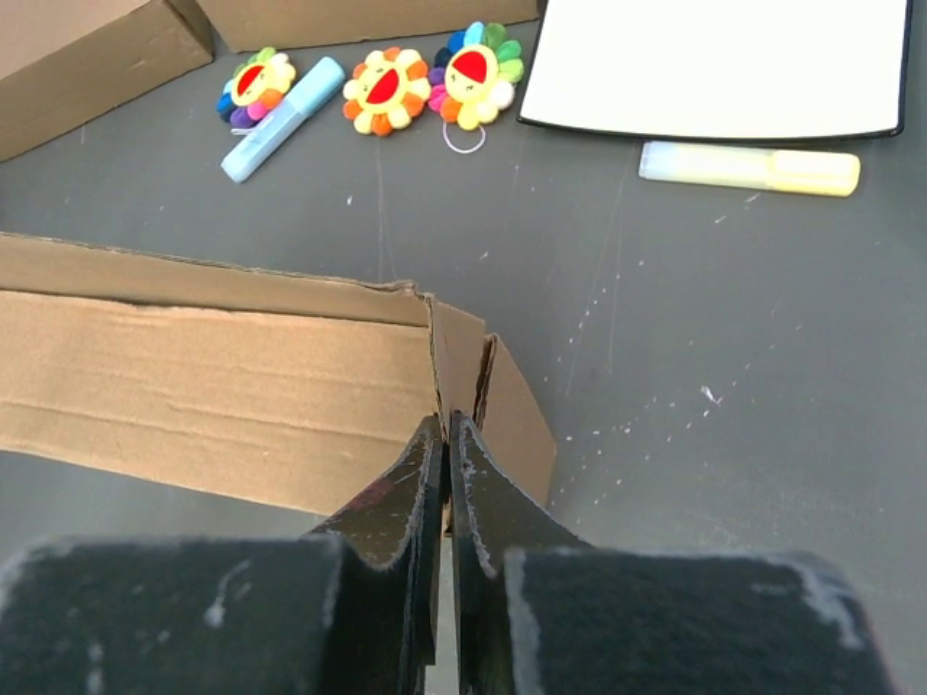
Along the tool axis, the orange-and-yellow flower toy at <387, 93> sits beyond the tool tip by 12 inches.
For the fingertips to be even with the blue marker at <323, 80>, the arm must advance 14 inches.
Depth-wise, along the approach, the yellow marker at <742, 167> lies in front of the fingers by 8 inches.
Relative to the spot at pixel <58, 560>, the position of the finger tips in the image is higher.
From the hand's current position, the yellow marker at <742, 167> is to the right.
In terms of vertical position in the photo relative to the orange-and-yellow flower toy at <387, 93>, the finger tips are further down.
